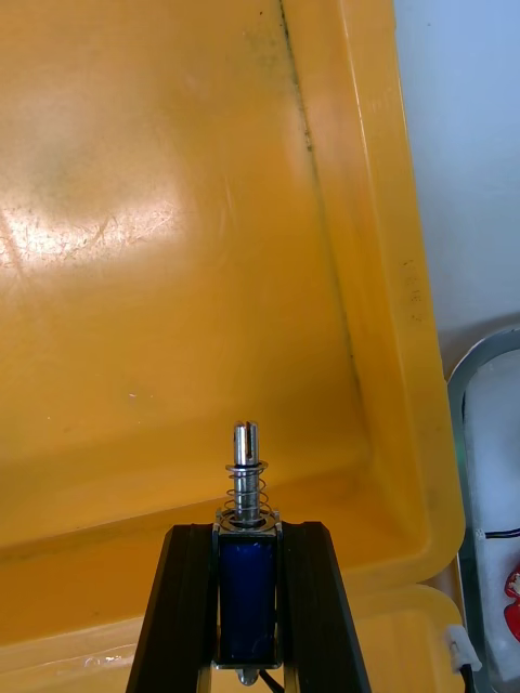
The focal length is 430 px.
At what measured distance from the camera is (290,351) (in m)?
0.226

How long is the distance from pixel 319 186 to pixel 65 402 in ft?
0.569

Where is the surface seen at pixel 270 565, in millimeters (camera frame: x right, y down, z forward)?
(5, 51, 94)

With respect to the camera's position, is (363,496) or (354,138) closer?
(354,138)

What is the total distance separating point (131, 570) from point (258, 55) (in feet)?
0.842

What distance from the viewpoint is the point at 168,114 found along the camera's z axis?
194mm

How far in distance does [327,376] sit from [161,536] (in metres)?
0.128

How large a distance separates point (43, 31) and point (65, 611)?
0.878 ft

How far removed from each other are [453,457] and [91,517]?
0.202m

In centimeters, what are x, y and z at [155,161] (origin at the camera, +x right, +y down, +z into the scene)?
(-4.4, -8.2, 20.0)

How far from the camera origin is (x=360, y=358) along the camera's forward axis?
220 millimetres

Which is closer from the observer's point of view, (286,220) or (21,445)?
(286,220)

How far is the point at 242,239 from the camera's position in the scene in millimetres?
210

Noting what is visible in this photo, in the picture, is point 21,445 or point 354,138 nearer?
point 354,138

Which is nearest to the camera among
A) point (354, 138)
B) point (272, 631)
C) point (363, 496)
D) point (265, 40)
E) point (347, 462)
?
point (272, 631)

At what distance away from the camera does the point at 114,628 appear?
191mm

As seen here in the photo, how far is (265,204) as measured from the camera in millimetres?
206

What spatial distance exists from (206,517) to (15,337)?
0.469ft

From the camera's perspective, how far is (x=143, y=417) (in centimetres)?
23.5

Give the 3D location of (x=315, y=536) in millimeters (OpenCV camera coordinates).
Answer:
(15, 45, 95)

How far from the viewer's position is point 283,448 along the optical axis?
0.242m

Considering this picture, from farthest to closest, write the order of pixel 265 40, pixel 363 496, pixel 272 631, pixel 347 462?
pixel 347 462
pixel 363 496
pixel 265 40
pixel 272 631

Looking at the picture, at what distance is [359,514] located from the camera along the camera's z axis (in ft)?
0.699
